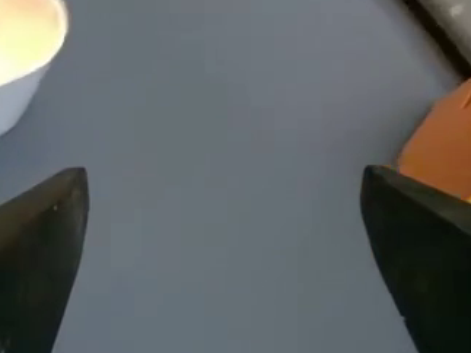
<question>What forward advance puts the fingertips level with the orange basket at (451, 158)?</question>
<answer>Looks like 14.6 centimetres.</answer>
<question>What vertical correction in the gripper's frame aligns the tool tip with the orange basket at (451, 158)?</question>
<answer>You'd move 6.3 centimetres down.</answer>
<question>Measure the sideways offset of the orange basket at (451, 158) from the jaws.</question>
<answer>It comes to 14.3 centimetres right.</answer>
